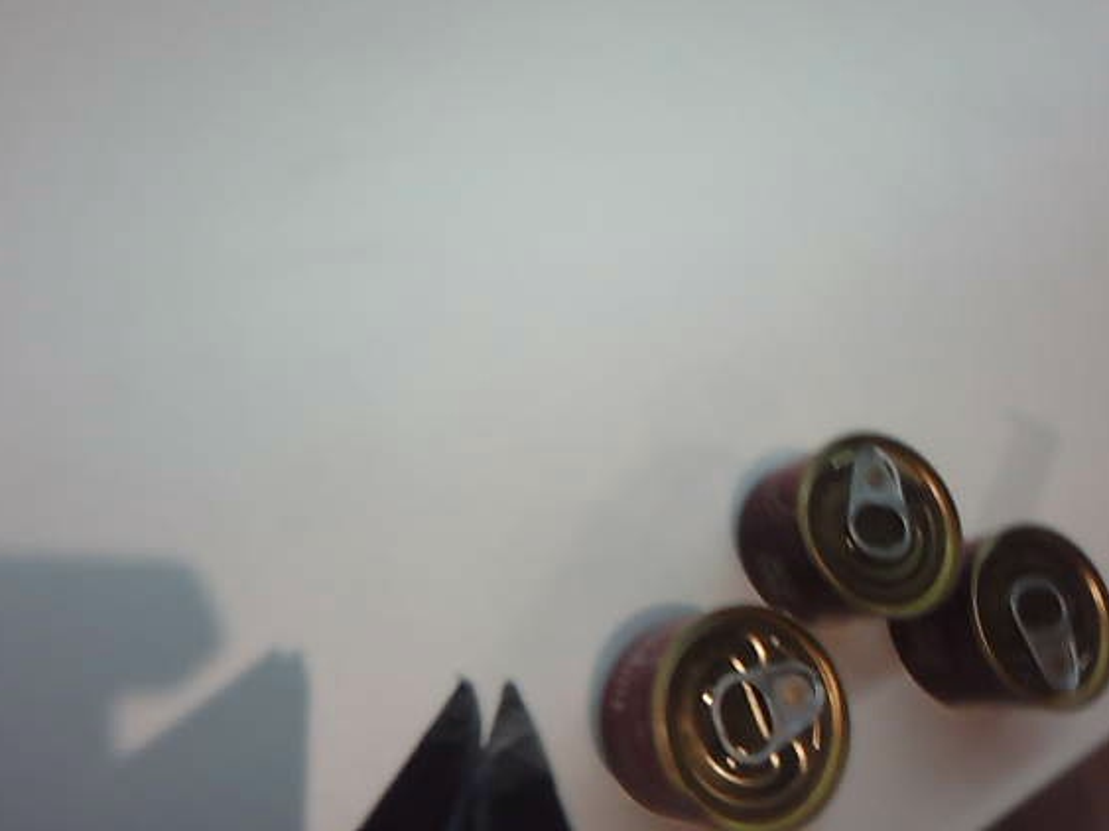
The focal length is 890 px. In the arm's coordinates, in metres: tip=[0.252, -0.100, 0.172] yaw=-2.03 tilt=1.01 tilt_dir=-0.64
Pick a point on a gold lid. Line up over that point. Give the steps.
Gold lid: at (749, 713)
Going straight down, the gripper lands at: (358, 775)
Gap right in the image ~ 0.090 m
Gap up in the image ~ 0.015 m
Image right, in the arm's axes = (cos(yaw), sin(yaw)) = (cos(-2.03), sin(-2.03)) = (-0.443, -0.896)
Image up, in the arm's axes = (-sin(yaw), cos(yaw)) = (0.896, -0.443)
Move = gap right * image right + gap up * image up = 0.090 * (-0.443, -0.896) + 0.015 * (0.896, -0.443) = (-0.026, -0.087) m
New position = tip + move = (0.252, -0.100) + (-0.026, -0.087) = (0.226, -0.187) m
Length of the move = sqrt((-0.026)**2 + (-0.087)**2) = 0.091 m
Lined up before the move (within 0.02 m)? 0.091 >= 0.02, so no
